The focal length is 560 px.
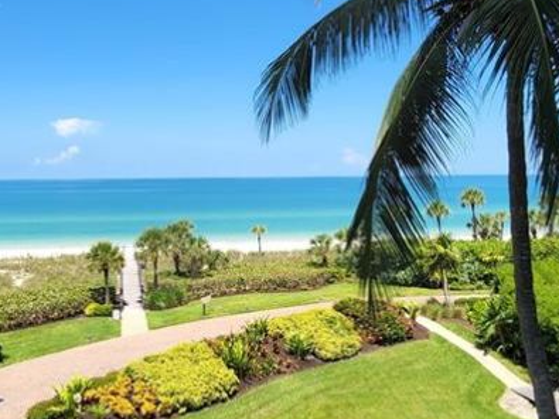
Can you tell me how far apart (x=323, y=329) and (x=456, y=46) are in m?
14.5

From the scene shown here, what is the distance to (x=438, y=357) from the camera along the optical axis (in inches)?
694

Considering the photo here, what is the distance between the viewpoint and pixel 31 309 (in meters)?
21.9

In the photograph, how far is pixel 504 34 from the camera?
401cm

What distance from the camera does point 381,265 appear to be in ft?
14.8

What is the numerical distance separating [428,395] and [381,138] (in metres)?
11.7

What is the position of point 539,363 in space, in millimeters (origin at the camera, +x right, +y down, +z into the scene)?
(2676, 1577, 6071)

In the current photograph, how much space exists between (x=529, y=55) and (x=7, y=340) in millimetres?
20505

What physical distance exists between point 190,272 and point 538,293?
22936 millimetres

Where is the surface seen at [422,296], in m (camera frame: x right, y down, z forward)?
(6.55, 3.99, 26.65)

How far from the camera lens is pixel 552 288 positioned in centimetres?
1719

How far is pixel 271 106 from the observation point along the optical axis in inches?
258

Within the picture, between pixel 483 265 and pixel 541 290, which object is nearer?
pixel 541 290

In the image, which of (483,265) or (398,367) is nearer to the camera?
(398,367)

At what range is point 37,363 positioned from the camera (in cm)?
1717

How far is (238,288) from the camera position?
2892 centimetres

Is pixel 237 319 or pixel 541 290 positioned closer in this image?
pixel 541 290

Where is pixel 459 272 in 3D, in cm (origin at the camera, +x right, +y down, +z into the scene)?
(948, 331, 3069)

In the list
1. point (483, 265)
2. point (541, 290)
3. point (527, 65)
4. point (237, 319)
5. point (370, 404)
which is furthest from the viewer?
point (483, 265)

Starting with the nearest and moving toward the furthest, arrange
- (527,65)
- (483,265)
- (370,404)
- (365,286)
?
(527,65), (365,286), (370,404), (483,265)

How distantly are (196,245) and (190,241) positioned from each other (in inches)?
41.9

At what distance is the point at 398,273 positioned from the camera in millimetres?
4531

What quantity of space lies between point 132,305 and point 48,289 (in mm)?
3764
